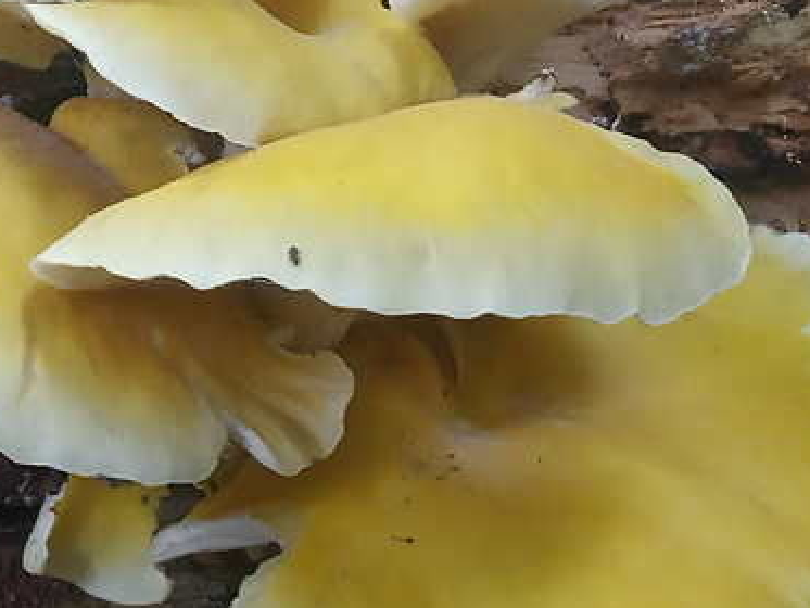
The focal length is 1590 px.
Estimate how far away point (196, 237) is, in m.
0.177
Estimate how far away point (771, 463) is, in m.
0.220
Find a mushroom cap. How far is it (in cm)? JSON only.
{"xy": [437, 220], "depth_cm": 17.5}
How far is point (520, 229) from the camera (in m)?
0.175
